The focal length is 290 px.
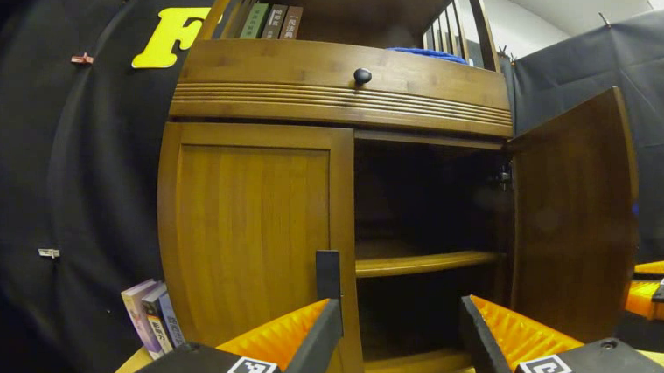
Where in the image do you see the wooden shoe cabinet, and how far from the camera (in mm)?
(339,86), 393 mm

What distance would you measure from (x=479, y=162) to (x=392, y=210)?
30.9 centimetres

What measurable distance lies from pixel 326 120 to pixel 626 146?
0.404 m

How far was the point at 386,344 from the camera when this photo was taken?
0.591 m

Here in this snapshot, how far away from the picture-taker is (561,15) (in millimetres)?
1553

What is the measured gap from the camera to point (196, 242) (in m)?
0.356

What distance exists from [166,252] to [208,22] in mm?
440

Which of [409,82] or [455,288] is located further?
[455,288]

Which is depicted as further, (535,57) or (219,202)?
(535,57)

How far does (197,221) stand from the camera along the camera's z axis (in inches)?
14.12

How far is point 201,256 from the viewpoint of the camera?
14.01 inches

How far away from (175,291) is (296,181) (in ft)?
0.871

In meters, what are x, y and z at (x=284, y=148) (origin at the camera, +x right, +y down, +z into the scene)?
(-0.066, -0.058, 0.379)

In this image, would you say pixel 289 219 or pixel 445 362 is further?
pixel 445 362

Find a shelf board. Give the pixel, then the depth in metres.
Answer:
(422, 259), 0.456 metres

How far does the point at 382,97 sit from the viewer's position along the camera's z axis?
398 mm

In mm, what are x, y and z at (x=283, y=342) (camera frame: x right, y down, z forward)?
(-26, 80, 109)

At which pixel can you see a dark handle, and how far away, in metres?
(327, 273), 0.340 metres

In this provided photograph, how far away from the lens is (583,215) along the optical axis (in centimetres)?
25.6

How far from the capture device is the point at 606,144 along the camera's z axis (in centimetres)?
21.6
